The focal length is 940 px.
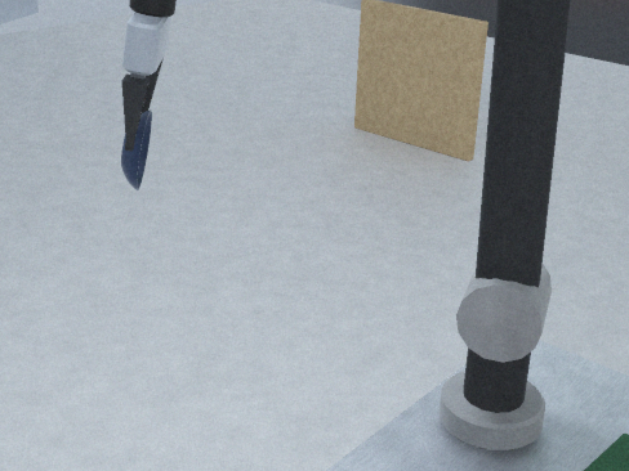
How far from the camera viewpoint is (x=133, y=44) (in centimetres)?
98.2

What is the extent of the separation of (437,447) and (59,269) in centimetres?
186.8

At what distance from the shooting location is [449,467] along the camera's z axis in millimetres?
1009

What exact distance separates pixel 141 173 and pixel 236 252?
170.2 centimetres

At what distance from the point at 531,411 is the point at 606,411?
123mm

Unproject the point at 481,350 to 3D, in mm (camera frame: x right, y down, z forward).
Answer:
(178, 123, 1000)

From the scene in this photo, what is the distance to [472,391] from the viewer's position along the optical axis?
104.8cm

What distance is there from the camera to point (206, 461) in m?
1.953

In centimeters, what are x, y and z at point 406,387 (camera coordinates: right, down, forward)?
(21.6, 35.7, 221.3)

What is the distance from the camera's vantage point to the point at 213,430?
2.046 meters

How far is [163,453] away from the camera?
197.1 cm

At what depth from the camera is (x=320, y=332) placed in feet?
7.970

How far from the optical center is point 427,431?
106.5 cm
